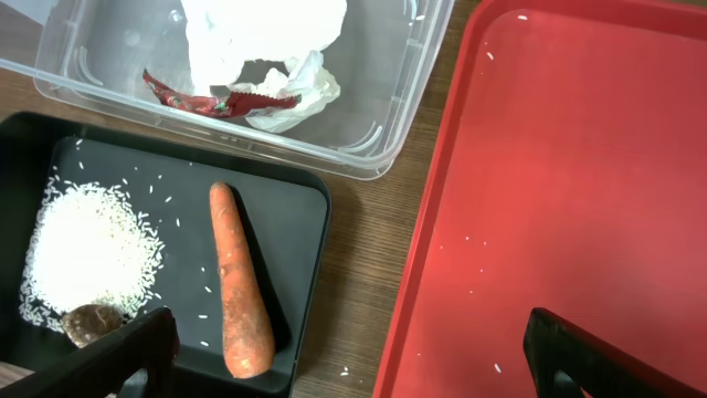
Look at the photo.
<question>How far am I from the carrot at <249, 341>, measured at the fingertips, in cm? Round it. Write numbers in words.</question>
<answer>Eighteen centimetres.</answer>
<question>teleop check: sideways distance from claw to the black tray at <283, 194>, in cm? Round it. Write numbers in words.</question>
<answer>Left: six centimetres.</answer>
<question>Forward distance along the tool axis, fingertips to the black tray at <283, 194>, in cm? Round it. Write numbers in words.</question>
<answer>Nineteen centimetres.</answer>
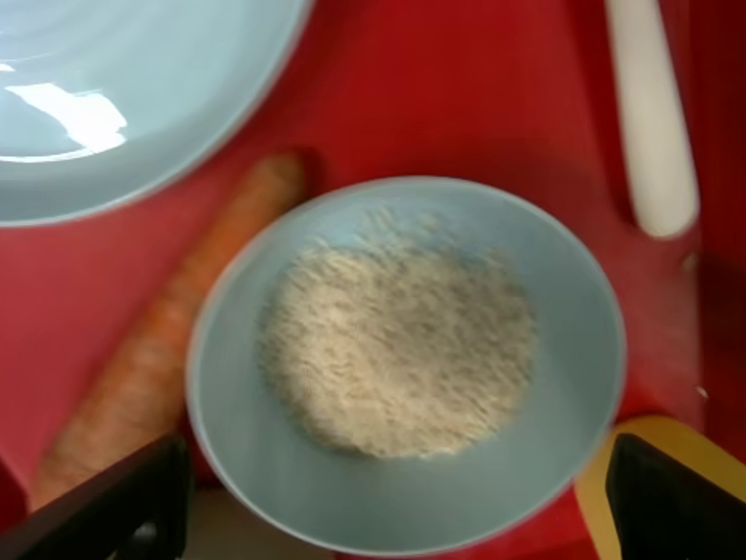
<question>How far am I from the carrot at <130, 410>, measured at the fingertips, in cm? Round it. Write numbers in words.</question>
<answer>Ten centimetres.</answer>
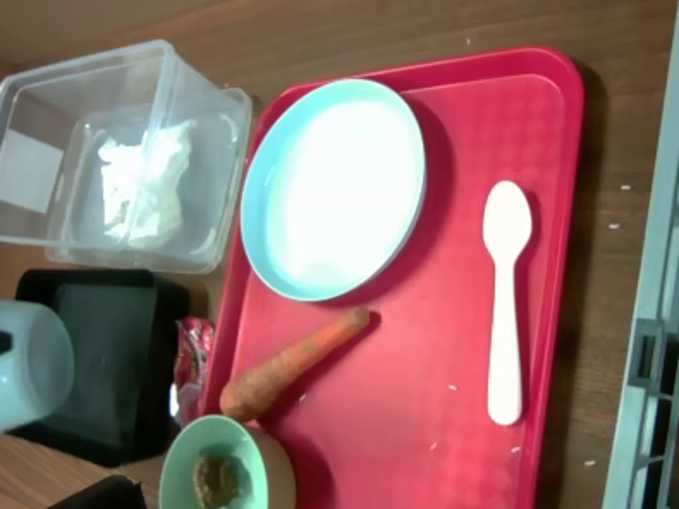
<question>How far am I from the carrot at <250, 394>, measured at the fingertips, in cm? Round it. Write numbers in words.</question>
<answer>Thirty-six centimetres.</answer>
